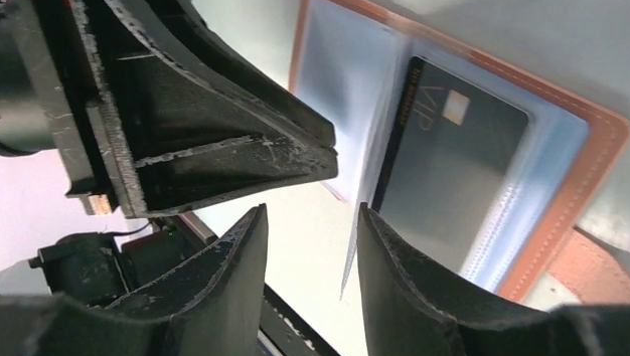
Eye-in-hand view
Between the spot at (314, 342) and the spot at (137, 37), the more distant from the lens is the spot at (314, 342).
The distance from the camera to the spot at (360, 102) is 0.199 m.
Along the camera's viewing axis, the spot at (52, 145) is 0.175 m out.
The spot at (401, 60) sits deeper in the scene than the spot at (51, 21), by 0.030 m.
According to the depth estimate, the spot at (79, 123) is 0.154 m from the camera.
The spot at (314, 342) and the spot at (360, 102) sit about 0.203 m from each other.
